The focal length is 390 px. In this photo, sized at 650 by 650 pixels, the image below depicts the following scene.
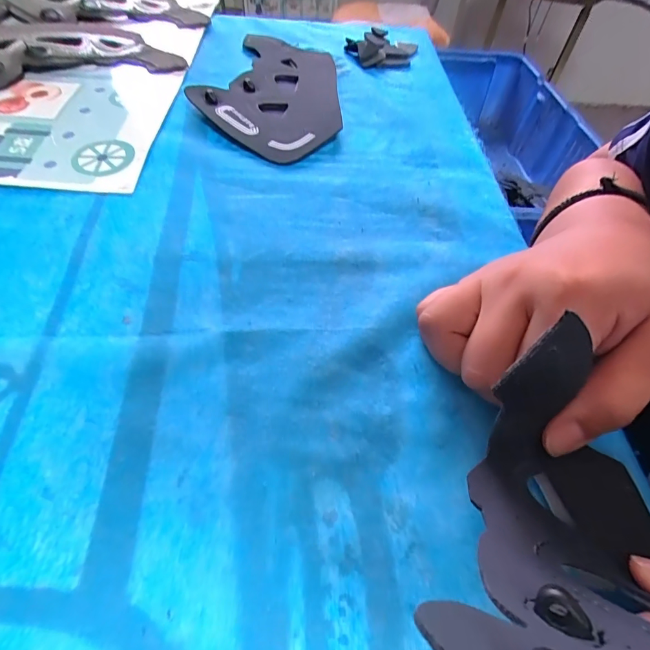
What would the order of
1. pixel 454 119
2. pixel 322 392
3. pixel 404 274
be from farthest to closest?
pixel 454 119, pixel 404 274, pixel 322 392

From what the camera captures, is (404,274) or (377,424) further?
(404,274)

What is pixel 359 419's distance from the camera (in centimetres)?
16.4

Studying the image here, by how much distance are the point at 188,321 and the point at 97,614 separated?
115 mm

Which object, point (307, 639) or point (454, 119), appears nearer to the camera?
point (307, 639)

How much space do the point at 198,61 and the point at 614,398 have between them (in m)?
0.42

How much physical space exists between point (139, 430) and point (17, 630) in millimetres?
67

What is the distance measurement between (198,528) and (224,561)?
0.01 meters

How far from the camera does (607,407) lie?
0.460 ft

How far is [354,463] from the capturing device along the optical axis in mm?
155

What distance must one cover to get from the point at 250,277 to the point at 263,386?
67 millimetres

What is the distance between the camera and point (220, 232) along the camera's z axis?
229 mm

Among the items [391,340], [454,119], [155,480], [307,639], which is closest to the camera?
[307,639]

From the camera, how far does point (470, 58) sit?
3.500 ft

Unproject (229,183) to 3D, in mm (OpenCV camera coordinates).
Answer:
(-64, -94, 259)

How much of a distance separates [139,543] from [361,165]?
255mm

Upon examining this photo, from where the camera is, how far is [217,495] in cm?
14.3

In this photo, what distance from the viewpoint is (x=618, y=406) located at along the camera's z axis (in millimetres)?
140

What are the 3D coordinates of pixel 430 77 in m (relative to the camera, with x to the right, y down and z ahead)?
(0.105, -0.245, 0.386)

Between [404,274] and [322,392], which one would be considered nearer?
[322,392]

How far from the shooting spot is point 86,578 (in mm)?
129

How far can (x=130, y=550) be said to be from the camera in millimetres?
134

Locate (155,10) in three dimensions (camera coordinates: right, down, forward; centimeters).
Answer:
(-18.5, -34.3, 42.5)
